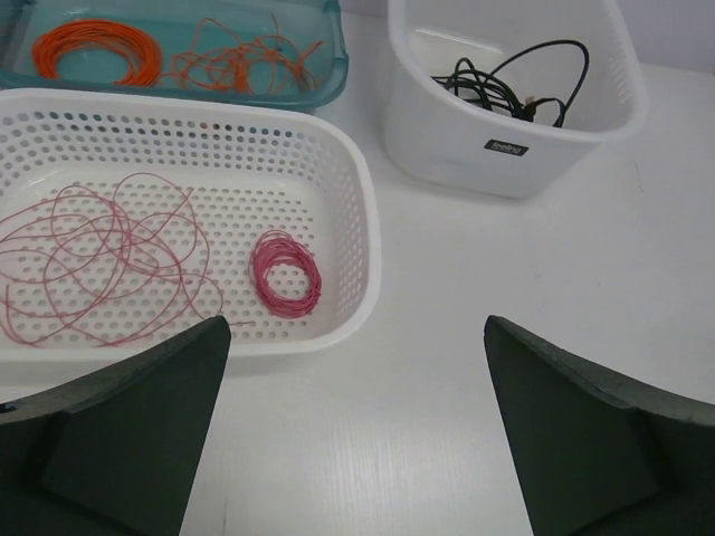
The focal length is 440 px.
Along the approach direction, how far must the gripper still advance to reach the white perforated basket seen at 336,168 (centimeters)? A rough figure will do.
=> 28 cm
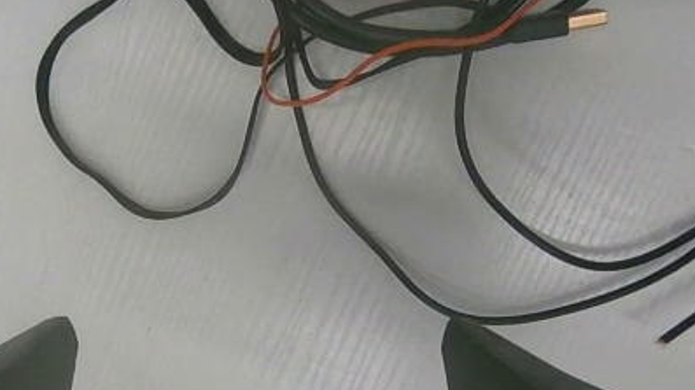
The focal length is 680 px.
Along the approach direction, how far must the gripper still advance to reach the brass-coloured plug seen at 585,18 (centimeters)? A rough figure will do.
=> 13 cm
